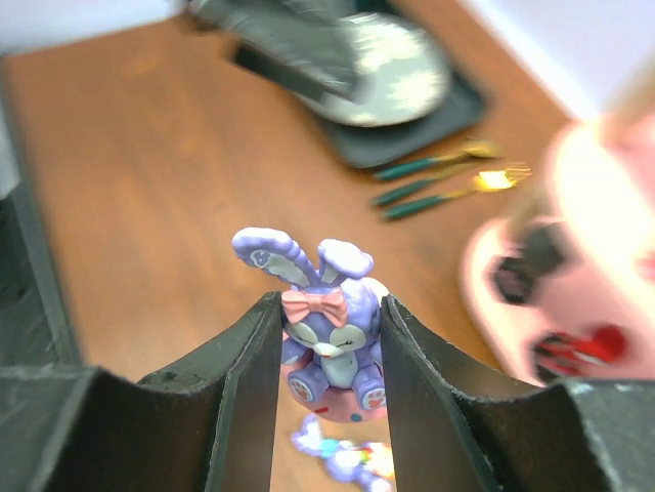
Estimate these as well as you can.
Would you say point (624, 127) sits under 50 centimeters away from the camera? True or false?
True
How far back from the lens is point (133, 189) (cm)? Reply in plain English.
The z-distance from the camera to point (133, 189) is 47.1 centimeters.
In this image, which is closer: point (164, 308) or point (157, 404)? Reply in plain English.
In this photo, of point (164, 308) and point (157, 404), the one closer to the camera is point (157, 404).
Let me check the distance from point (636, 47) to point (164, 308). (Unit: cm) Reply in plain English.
The 3D distance between point (636, 47) and point (164, 308) comes to 64.0 centimeters.
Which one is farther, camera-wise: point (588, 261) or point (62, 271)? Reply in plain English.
When point (588, 261) and point (62, 271) are compared by camera distance, the farther is point (62, 271).
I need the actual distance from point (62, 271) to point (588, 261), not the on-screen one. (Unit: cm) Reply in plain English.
The Euclidean distance from point (62, 271) to point (588, 261) measures 48.4 centimeters.
